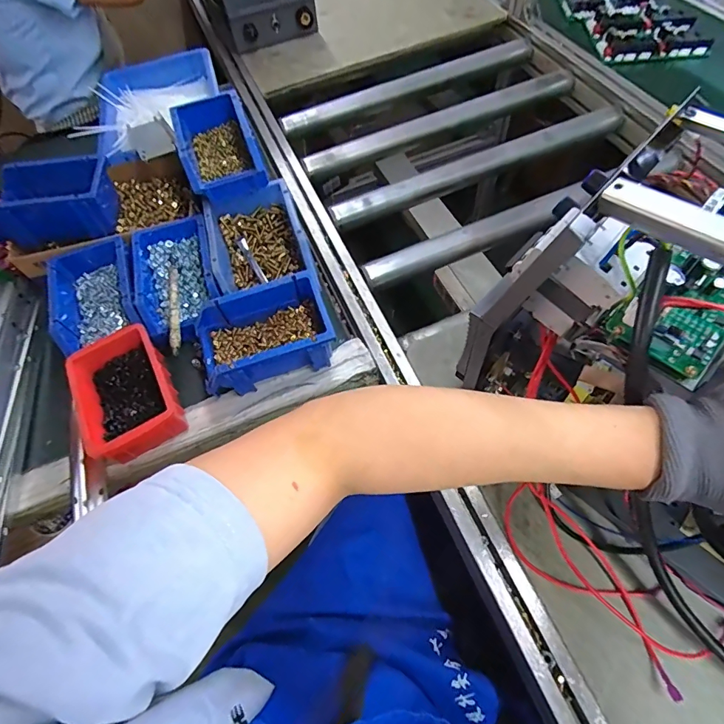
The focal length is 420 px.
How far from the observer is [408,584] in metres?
0.518

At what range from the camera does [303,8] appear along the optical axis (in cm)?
95.4

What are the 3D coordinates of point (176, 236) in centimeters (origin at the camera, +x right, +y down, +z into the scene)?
(-26.4, -17.8, 60.0)

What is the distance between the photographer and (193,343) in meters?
0.560

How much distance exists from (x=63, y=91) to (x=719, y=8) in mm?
1416

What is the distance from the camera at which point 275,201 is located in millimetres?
617

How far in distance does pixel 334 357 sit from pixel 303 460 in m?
0.303

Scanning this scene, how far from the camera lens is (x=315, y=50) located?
94.0 cm

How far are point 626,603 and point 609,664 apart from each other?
0.184 ft

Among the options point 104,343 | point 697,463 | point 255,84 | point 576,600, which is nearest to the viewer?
point 697,463

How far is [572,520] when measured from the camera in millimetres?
444

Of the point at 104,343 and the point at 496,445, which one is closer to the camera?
the point at 496,445

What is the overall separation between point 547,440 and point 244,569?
0.188m

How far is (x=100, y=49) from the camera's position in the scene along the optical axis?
0.965 m

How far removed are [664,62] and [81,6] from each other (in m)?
1.164

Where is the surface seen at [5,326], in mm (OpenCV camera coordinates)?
(-493, -49, 584)

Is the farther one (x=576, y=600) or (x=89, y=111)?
(x=89, y=111)

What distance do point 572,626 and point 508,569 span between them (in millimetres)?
71

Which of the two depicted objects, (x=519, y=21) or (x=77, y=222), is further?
(x=519, y=21)

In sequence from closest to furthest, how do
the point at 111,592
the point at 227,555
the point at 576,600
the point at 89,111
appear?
the point at 111,592 → the point at 227,555 → the point at 576,600 → the point at 89,111

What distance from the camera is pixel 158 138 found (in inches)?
30.23

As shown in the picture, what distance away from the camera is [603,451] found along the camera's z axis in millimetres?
252

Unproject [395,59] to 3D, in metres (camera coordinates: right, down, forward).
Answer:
(0.075, -0.678, 0.945)
